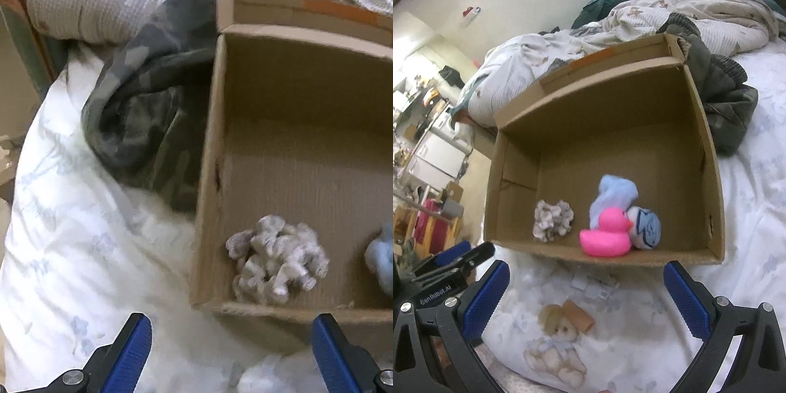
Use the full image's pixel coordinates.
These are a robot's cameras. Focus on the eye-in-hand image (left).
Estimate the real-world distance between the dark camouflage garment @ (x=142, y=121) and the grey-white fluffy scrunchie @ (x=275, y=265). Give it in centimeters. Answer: roughly 17.2 cm
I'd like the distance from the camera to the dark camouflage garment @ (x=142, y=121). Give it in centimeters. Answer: roughly 24.9 cm
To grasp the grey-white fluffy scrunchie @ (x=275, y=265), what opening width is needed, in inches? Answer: roughly 2.9 in
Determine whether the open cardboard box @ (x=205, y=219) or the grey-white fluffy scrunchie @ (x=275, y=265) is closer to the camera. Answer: the open cardboard box
